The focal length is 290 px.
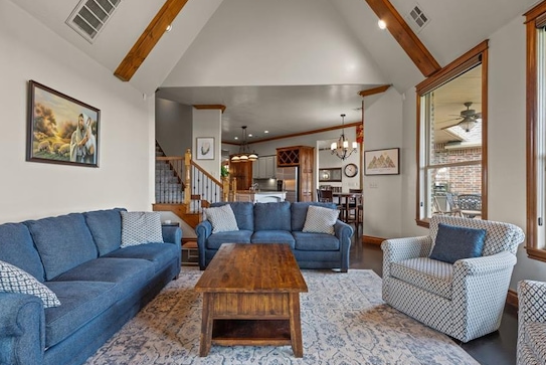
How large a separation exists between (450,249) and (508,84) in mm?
1897

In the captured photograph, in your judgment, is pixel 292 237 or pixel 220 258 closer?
pixel 220 258

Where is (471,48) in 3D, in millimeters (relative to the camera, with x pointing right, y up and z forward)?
(2464, 1668, 3700)

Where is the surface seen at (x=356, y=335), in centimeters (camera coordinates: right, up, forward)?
(67, -123, 232)

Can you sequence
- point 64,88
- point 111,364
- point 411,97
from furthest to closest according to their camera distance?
point 411,97 > point 64,88 > point 111,364

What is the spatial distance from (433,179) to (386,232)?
1428 mm

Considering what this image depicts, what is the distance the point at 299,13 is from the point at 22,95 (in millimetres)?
4461

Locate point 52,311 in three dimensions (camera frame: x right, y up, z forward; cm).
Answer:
(-128, -75, 159)

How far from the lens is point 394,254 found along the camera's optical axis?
292 cm

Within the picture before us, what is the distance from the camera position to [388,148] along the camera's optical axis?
568cm

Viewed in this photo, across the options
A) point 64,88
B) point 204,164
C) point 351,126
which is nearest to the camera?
point 64,88

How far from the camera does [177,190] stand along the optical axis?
265 inches

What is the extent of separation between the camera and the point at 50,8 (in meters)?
2.77

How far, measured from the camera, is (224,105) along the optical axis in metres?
6.88

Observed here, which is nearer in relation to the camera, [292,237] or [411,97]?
[292,237]

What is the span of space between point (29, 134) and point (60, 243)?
1.13 metres

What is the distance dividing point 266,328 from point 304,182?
8254 millimetres

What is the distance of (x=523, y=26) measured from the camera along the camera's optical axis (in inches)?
117

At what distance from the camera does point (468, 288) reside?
222cm

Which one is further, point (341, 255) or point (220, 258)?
point (341, 255)

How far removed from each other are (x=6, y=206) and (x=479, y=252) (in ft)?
13.9

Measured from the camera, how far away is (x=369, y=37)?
16.2 ft

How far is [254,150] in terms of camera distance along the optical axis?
40.4 ft
